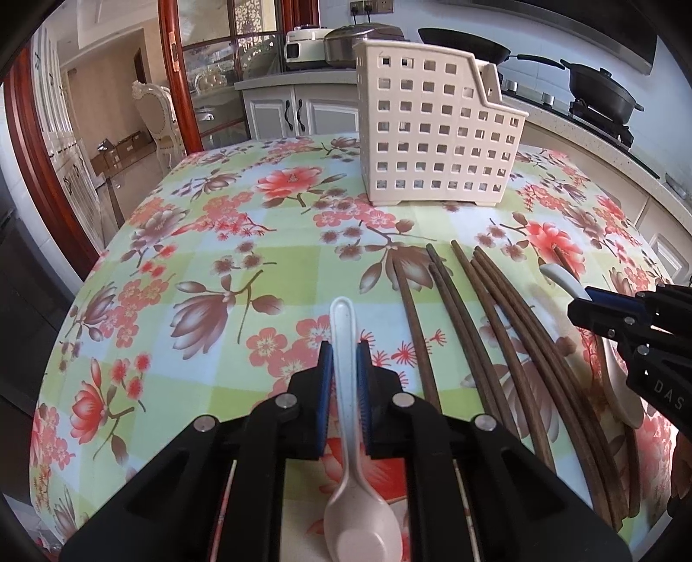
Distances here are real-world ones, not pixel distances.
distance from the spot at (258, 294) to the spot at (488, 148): 0.22 m.
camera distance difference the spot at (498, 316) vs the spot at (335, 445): 0.04 m.
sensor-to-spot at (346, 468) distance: 0.09 m.
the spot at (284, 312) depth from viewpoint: 0.17 m.
